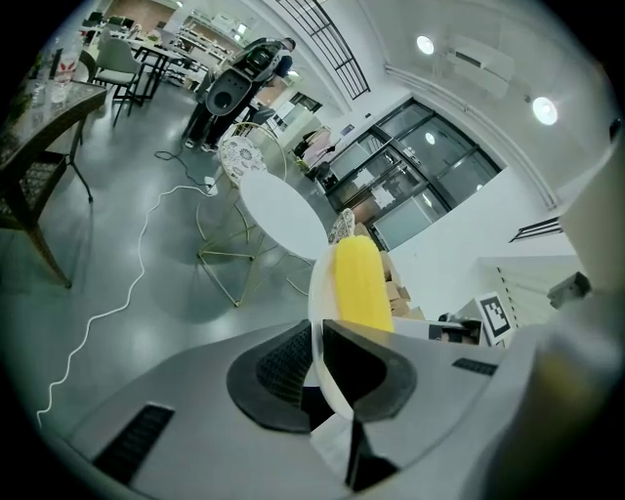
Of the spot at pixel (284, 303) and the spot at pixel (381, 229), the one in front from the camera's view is the spot at pixel (284, 303).
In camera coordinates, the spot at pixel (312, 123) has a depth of 13.2 feet.
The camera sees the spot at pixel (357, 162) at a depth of 13.2 feet.
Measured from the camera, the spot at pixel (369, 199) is 12.8 feet away.
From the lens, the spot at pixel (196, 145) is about 3.9 feet away.
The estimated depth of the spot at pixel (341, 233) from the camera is 3.5 feet.
